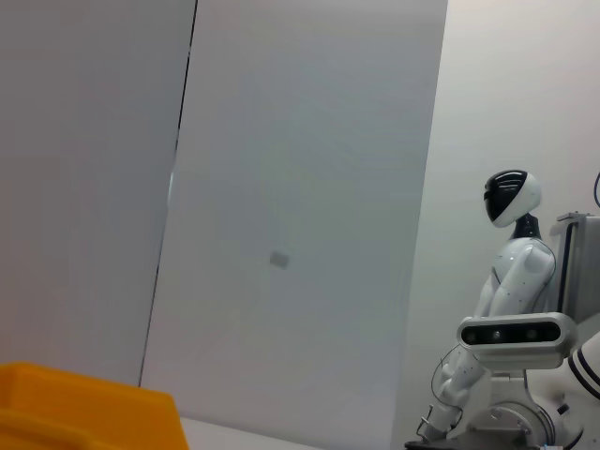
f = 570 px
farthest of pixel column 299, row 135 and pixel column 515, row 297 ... pixel column 515, row 297
